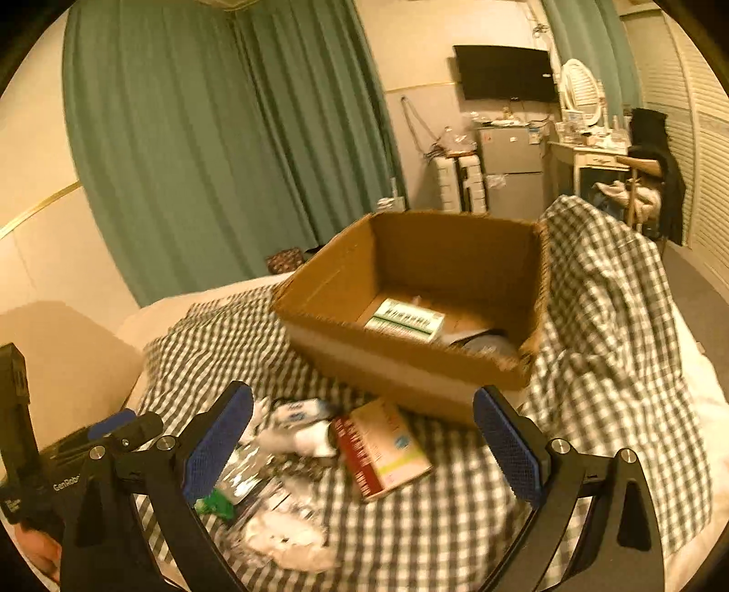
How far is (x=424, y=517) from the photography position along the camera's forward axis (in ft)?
0.710

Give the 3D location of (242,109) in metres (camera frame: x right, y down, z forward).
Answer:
(-0.868, -1.403, 1.514)

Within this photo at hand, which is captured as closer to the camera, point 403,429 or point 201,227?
point 403,429

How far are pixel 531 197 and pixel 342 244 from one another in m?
1.629

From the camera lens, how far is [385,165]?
191.0cm

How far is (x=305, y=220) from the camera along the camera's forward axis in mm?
2231

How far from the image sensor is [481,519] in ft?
0.633

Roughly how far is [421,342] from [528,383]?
96 millimetres

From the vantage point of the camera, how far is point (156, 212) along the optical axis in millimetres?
937

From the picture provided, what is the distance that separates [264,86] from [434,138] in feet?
4.557

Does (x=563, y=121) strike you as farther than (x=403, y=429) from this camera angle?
Yes

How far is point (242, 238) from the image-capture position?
1.486 m

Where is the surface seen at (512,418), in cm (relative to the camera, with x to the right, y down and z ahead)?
(5.2, 3.9, 8.2)

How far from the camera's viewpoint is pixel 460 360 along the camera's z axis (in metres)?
0.199

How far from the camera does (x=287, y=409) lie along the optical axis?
0.960 ft

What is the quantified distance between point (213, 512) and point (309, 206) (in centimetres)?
223.4

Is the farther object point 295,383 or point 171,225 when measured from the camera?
point 171,225

